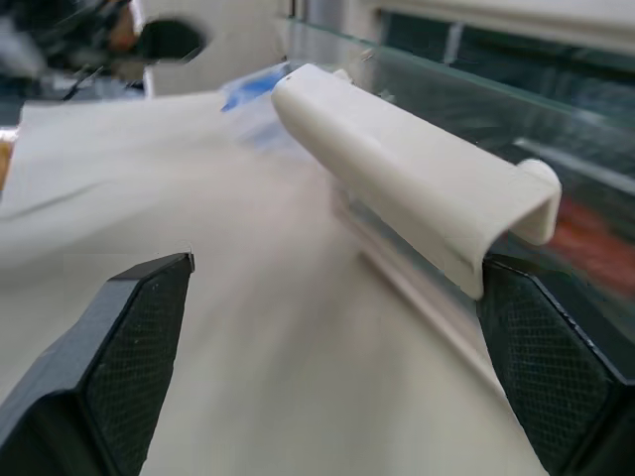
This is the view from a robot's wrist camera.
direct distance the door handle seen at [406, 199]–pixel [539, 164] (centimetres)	3.4
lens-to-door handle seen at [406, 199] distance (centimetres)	9.9
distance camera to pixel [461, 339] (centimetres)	21.8
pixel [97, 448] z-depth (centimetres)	5.9
